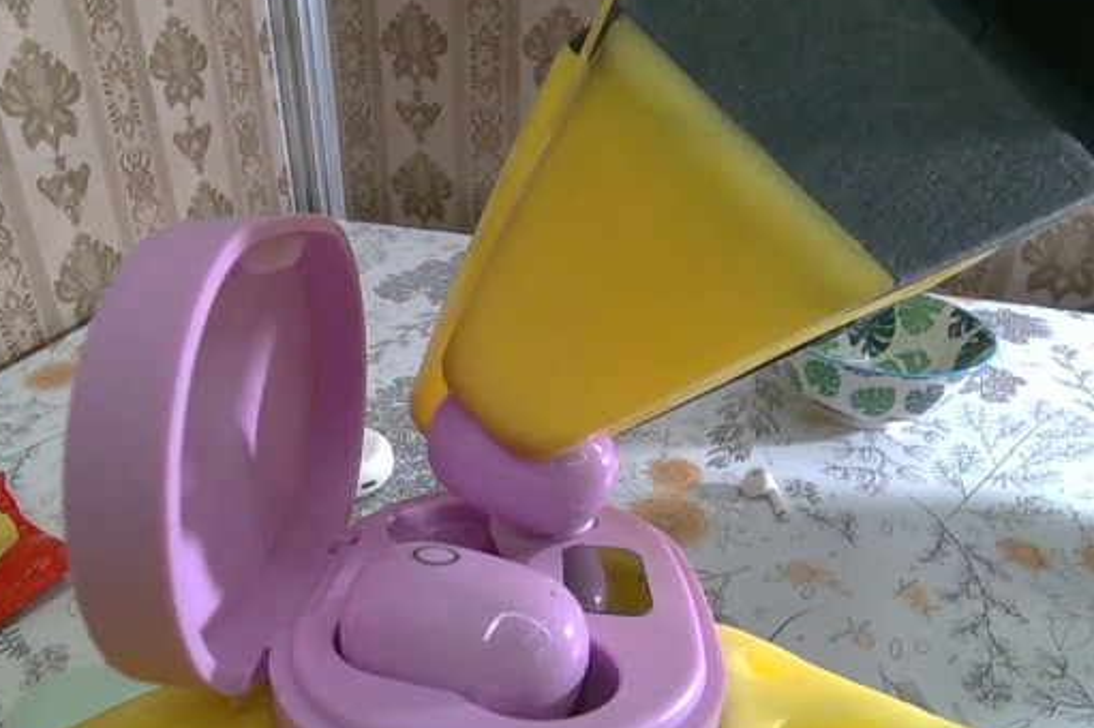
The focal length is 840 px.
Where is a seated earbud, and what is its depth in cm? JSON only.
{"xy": [484, 628], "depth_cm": 6.4}
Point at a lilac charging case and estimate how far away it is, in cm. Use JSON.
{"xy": [217, 549], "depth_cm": 7.9}
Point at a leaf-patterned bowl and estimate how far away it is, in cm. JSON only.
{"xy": [913, 354], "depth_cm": 50.5}
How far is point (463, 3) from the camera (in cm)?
73.6
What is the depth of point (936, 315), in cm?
49.8
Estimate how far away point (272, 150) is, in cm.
82.0
